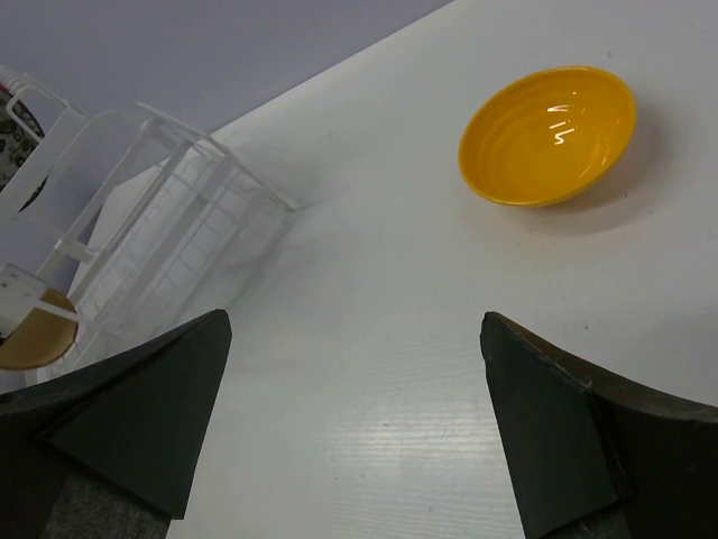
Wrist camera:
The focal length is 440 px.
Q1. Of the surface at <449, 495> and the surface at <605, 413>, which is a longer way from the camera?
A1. The surface at <449, 495>.

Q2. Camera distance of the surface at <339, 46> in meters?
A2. Approx. 0.613 metres.

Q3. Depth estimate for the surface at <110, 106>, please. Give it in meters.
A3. Approx. 0.718 metres.

